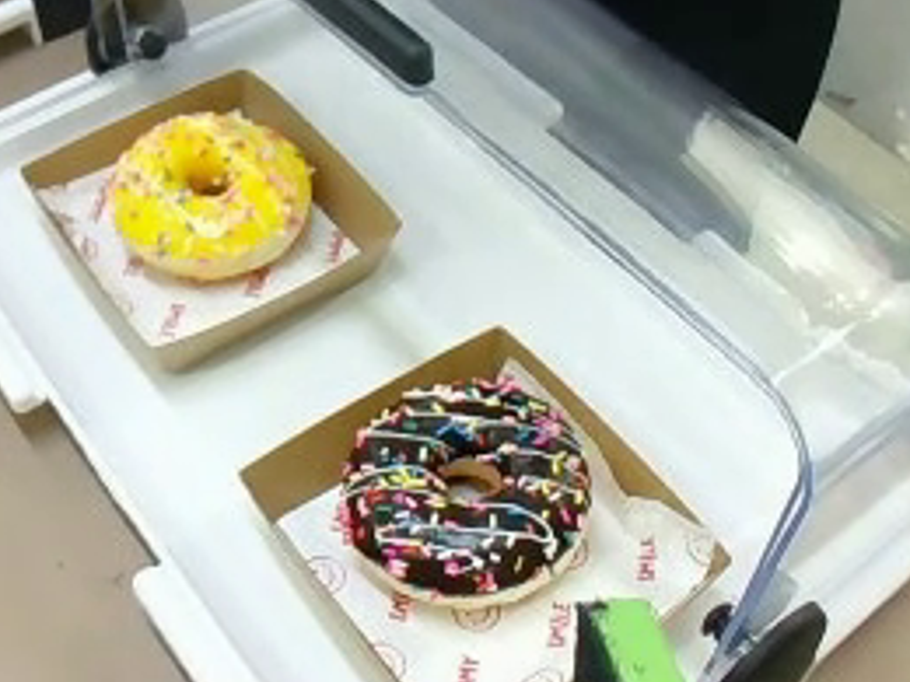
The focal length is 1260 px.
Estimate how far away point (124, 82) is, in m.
0.665
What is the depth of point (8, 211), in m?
0.620
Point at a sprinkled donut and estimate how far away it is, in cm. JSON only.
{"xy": [470, 480], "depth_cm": 45.9}
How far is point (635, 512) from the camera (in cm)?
45.9
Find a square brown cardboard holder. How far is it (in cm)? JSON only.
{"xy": [348, 194], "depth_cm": 58.8}
